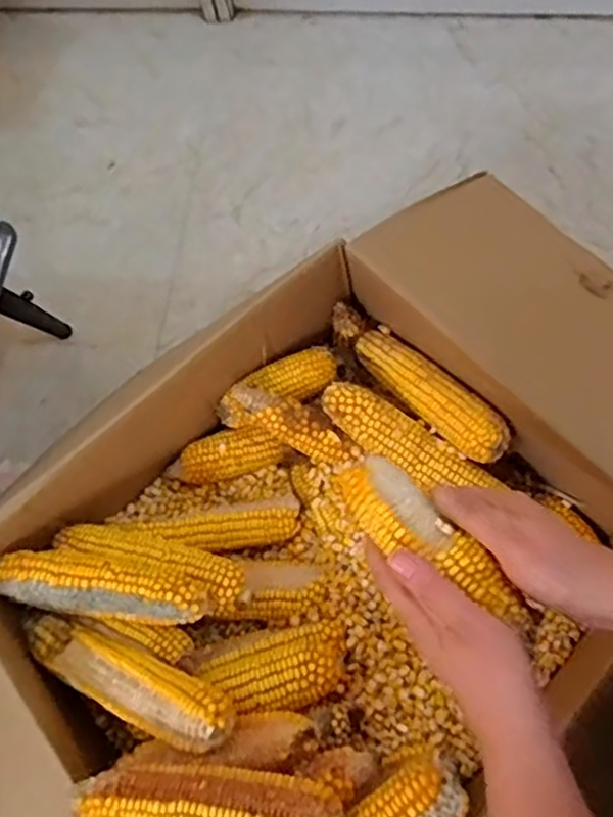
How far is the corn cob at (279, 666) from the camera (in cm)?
59.7
